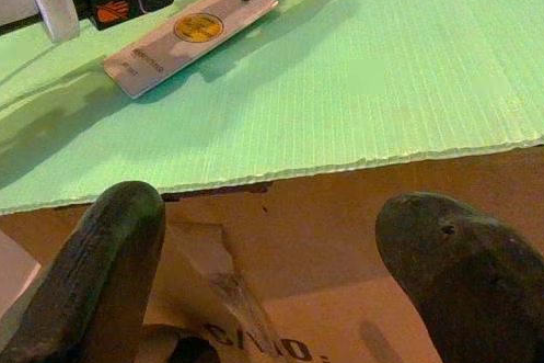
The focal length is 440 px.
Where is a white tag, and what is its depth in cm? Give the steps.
Location: (187, 38)
Edge pixels: (115, 81), (243, 1)
Size in the image = sqrt((243 - 115)^2 + (81 - 1)^2) = 151 px
Actual size: about 7.8 cm
Distance = focal length * actual size / size in the image = 440 * 7.8 / 151 = 22.7 cm
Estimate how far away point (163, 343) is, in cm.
41.2
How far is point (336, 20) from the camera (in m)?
0.20
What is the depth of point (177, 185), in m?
0.16
